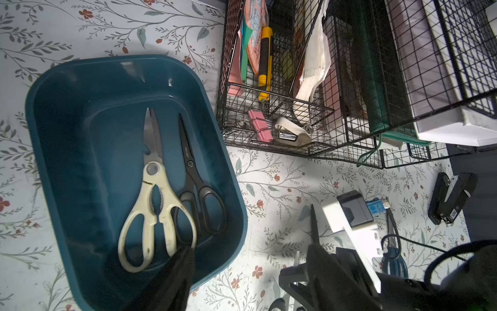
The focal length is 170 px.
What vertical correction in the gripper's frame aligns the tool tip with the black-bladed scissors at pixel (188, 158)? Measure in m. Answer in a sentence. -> For the arm to point straight at the black-bladed scissors at pixel (188, 158), its up/down shift in the tool frame is 0.030 m down.
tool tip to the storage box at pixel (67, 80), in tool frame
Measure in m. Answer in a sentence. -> Go 0.195 m to the left, 0.070 m up and 0.139 m forward.
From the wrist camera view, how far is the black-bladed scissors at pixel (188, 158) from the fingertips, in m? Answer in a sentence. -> The fingertips are 0.184 m from the black-bladed scissors at pixel (188, 158).
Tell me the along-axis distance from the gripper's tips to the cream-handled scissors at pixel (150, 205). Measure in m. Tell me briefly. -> 0.108 m in the pointing direction.
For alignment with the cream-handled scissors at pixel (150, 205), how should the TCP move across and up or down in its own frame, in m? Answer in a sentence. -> To line the gripper up with the cream-handled scissors at pixel (150, 205) in its own frame, it should move 0.124 m to the left and 0.065 m down.
